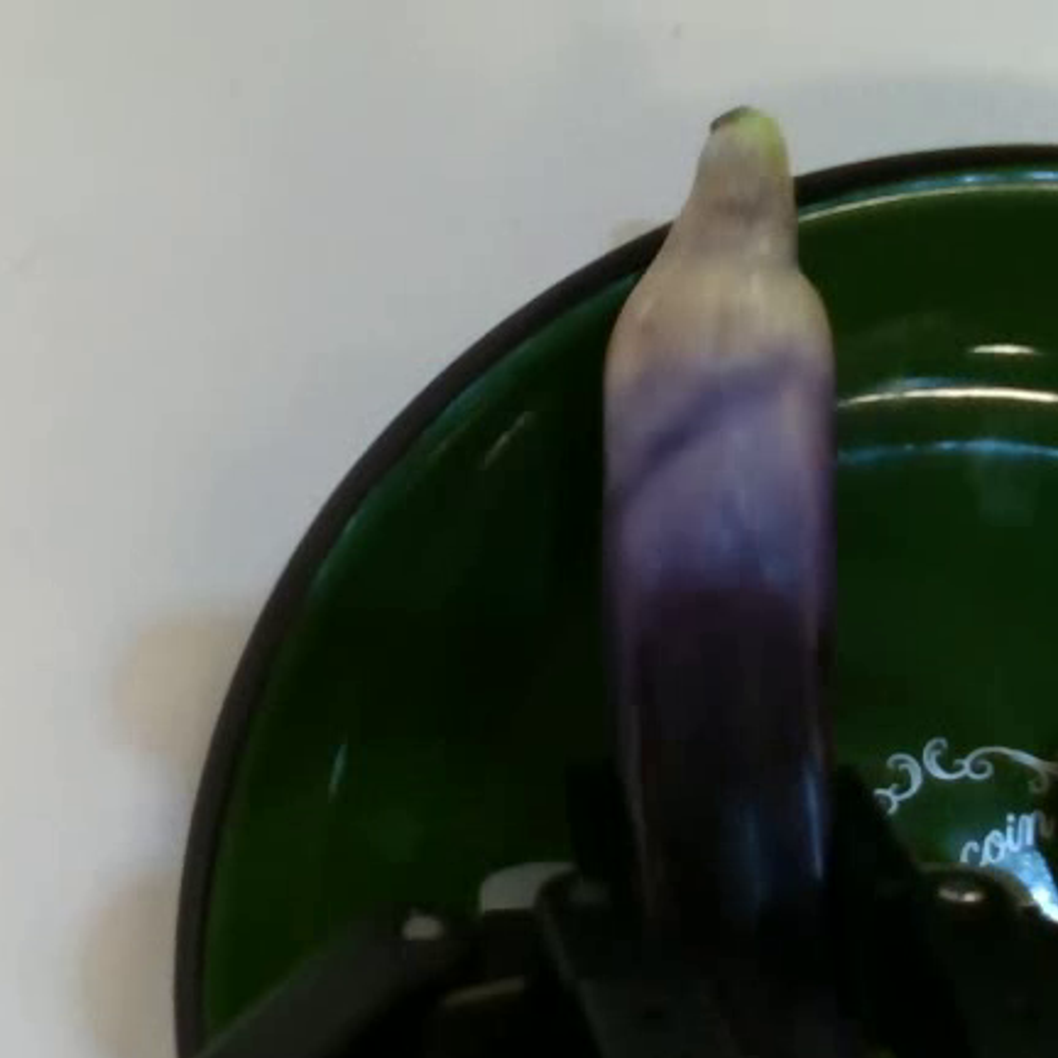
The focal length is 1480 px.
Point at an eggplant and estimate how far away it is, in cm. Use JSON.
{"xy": [721, 562], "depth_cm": 15.8}
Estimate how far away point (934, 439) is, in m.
0.226
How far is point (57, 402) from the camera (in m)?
0.254
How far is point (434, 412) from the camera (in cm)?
21.1
